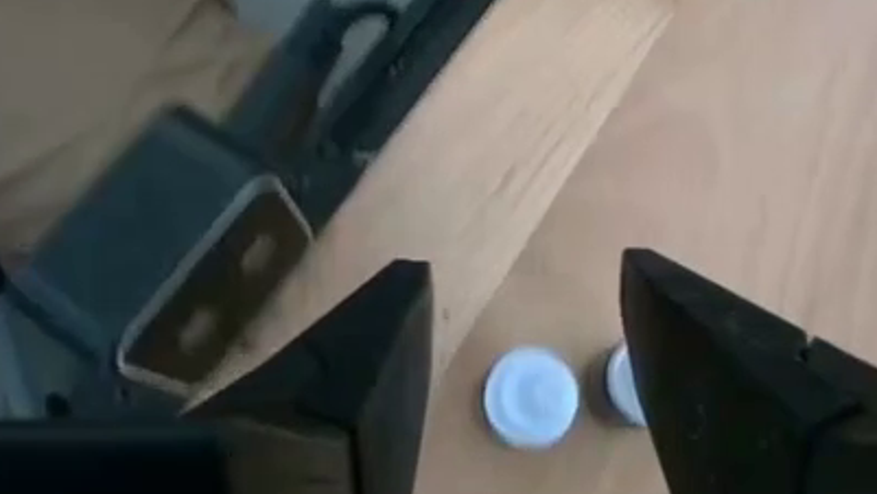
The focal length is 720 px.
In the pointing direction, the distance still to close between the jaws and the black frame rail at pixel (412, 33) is 107 millimeters.
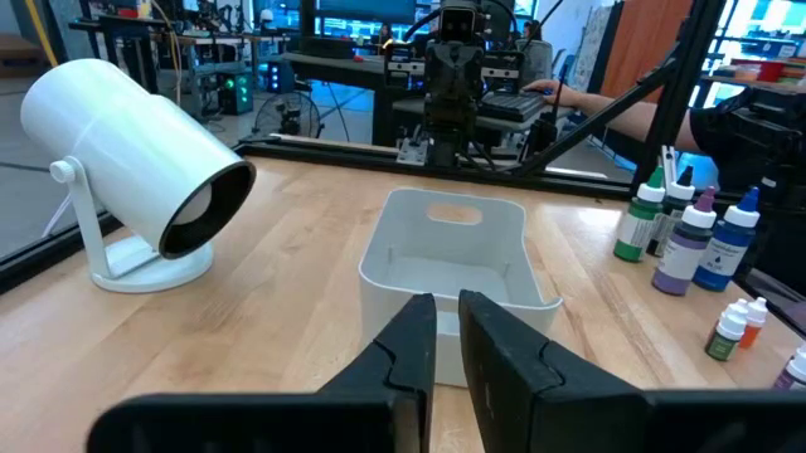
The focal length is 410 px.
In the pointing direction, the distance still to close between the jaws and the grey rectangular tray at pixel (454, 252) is 323 millimeters.
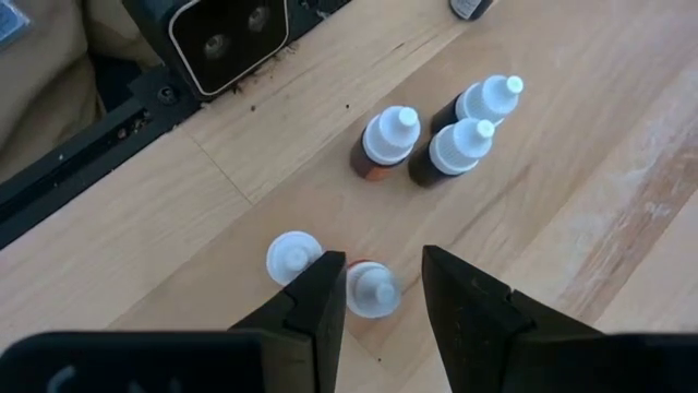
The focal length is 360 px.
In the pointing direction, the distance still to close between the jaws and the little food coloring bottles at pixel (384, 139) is 19 millimeters.
